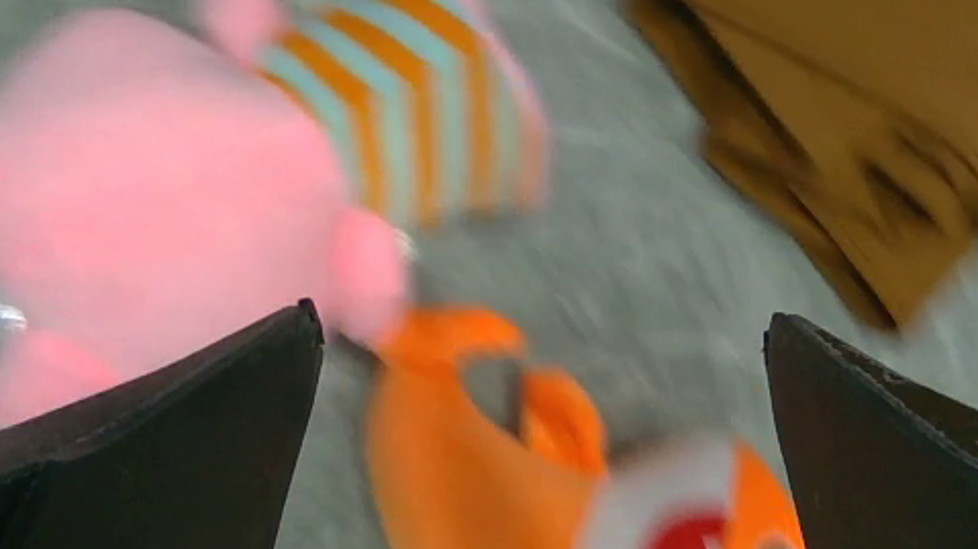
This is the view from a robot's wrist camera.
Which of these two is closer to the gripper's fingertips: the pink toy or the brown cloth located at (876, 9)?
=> The pink toy
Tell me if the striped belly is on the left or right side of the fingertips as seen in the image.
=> Left
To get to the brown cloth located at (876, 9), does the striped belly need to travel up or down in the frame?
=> Up
